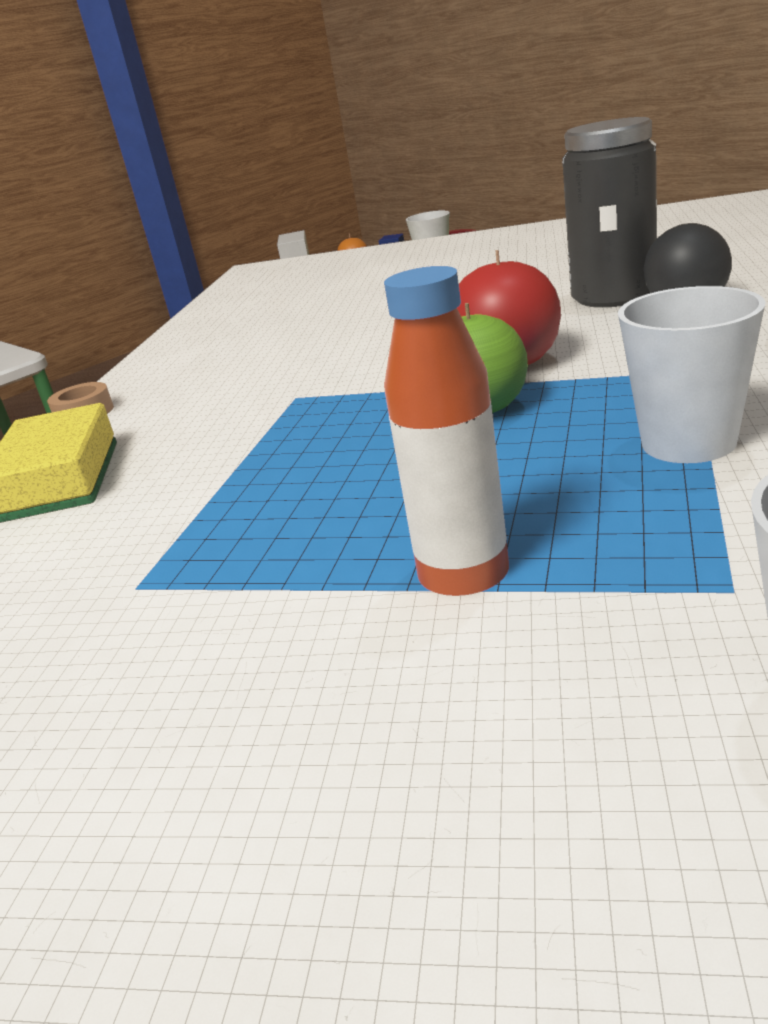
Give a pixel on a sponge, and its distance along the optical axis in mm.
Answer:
[54, 461], 535 mm

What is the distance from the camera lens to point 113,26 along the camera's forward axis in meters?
2.897

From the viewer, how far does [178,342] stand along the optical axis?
2.826ft

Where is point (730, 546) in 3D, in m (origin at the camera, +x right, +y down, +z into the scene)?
(0.160, 0.016, 0.389)

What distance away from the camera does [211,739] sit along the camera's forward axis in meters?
0.334

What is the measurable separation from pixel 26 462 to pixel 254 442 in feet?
0.490

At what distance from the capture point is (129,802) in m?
0.312

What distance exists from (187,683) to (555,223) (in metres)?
0.865

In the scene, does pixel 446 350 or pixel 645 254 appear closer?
pixel 446 350

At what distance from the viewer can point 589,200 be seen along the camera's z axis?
68.3cm

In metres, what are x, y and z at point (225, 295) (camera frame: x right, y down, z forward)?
(-0.190, -0.260, 1.011)

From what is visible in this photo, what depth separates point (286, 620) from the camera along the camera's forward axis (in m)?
0.397

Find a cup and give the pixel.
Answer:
(691, 368)

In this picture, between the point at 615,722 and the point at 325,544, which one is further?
the point at 325,544

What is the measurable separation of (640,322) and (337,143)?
3734 mm

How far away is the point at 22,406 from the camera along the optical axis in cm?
300.5

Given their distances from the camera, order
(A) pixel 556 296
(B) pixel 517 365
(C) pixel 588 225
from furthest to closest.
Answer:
(C) pixel 588 225
(A) pixel 556 296
(B) pixel 517 365

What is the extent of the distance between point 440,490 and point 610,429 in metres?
0.195

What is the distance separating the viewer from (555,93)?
3007 millimetres
